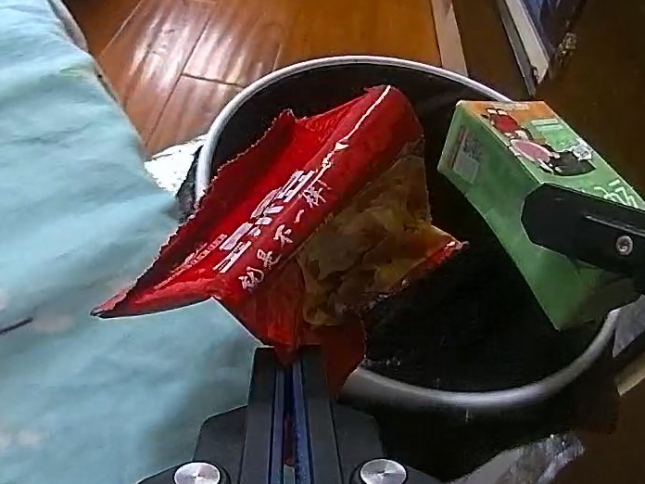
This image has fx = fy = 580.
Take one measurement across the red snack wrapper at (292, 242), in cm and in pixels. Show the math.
Actual size ≈ 4.5 cm
Opposite edges: (216, 174), (366, 307)
Size in pixels = √((366 − 216)² + (307 − 174)²) = 200 px
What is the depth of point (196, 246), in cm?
12.3
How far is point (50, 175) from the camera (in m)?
0.196
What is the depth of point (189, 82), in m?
1.004
